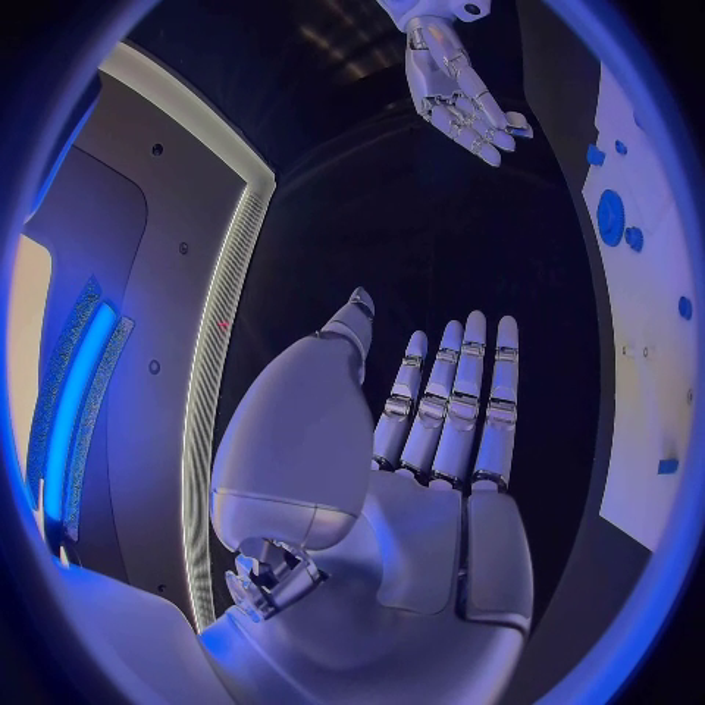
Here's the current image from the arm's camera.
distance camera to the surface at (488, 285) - 42.8cm
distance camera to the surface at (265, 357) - 89.5cm
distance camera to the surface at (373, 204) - 71.8cm
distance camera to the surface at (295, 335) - 79.7cm
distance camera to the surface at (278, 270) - 103.1cm
